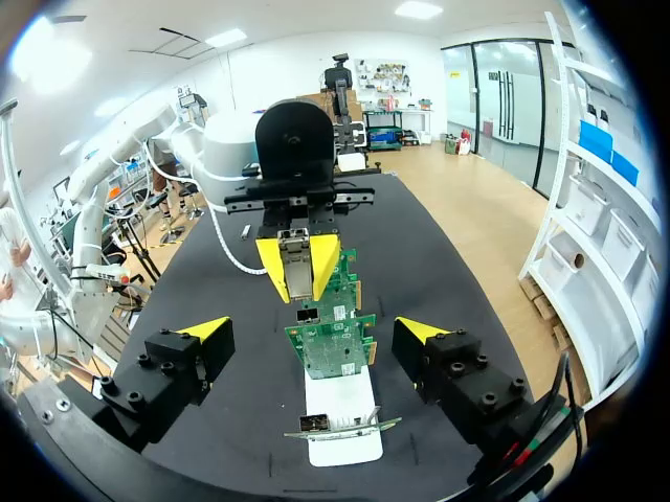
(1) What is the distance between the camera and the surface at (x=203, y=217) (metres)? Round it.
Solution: 0.68 m
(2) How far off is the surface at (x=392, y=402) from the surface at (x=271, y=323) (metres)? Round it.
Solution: 0.21 m
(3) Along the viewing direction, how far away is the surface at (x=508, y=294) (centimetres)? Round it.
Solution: 98 cm
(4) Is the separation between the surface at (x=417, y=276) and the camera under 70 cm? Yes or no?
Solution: yes
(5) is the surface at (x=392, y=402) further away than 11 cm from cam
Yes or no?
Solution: yes
